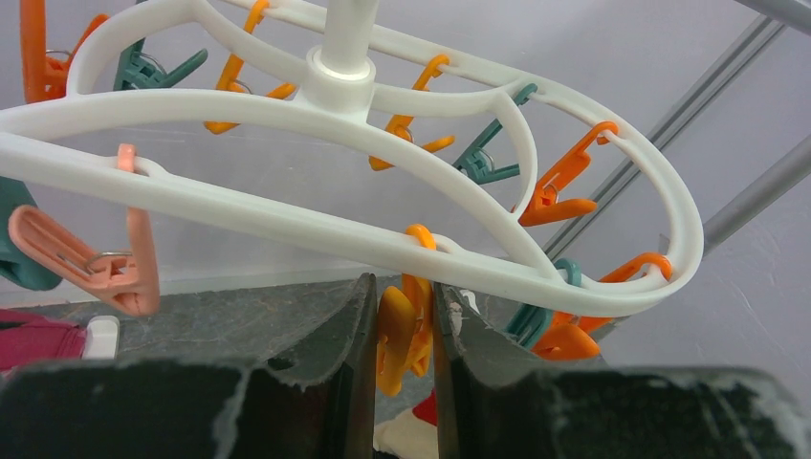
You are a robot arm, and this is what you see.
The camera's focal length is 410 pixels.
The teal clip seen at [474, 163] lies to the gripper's right.
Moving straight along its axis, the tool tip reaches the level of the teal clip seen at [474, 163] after four inches.
